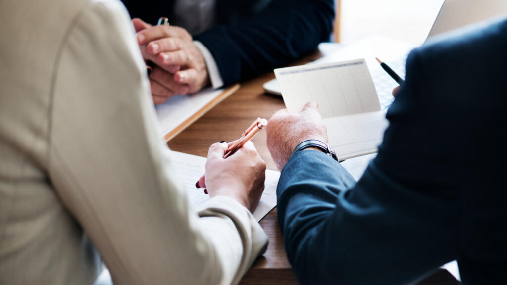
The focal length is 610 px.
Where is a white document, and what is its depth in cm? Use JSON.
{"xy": [338, 103], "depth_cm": 99.2}
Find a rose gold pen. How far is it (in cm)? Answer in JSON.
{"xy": [241, 141], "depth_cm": 86.8}
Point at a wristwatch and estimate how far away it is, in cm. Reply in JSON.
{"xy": [316, 145], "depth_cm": 82.8}
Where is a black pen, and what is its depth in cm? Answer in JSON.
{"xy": [149, 62], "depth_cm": 115.2}
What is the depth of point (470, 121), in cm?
61.6
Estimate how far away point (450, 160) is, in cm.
63.1
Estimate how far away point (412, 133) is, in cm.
63.3
